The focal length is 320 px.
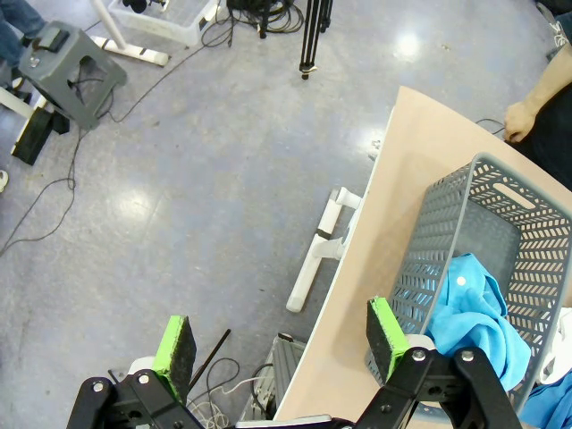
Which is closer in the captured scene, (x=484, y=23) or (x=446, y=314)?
(x=446, y=314)

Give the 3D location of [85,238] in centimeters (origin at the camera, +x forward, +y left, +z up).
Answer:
(123.7, 87.6, -9.9)

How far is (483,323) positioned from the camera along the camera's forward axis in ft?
0.898

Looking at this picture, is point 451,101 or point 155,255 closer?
point 155,255

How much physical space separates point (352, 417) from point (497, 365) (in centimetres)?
22.9

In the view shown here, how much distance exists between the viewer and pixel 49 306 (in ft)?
3.899

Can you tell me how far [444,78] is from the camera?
4.671 ft

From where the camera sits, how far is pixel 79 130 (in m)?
1.288

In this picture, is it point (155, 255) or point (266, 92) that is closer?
point (155, 255)

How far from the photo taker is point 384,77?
139.7 cm

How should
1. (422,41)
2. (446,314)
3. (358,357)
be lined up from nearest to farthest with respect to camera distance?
(446,314) < (358,357) < (422,41)

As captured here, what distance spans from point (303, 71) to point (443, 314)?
122.9cm

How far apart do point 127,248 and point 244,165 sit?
0.605 meters

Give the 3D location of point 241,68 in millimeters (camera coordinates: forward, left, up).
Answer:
(1358, 193, 670)

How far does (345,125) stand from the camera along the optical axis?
1.354 m

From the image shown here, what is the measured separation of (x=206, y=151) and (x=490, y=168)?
115.0 centimetres

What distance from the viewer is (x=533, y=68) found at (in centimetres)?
149.9

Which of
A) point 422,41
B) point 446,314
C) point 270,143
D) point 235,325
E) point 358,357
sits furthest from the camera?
point 422,41

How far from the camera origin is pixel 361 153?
1.344 metres

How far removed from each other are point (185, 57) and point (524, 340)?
1586mm

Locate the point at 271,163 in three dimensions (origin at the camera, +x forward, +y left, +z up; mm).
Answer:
(1315, 53, 216)

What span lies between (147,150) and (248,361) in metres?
0.984

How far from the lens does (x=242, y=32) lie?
54.43 inches
